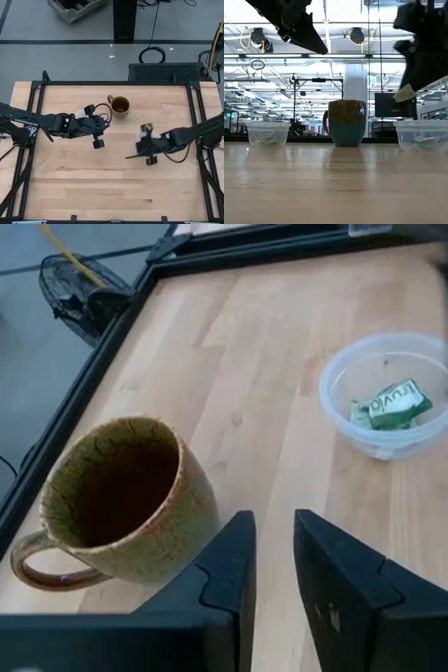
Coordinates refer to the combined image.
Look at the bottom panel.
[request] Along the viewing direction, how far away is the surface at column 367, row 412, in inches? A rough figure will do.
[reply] Approximately 13 inches
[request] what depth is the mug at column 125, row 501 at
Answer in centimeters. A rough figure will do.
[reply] Approximately 31 centimeters
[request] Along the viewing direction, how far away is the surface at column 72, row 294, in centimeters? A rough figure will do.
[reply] Approximately 152 centimeters
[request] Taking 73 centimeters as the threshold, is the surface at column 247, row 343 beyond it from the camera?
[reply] No
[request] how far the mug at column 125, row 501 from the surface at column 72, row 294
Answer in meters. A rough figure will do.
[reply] Approximately 1.44 meters
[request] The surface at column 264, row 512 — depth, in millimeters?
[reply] Approximately 329 millimeters
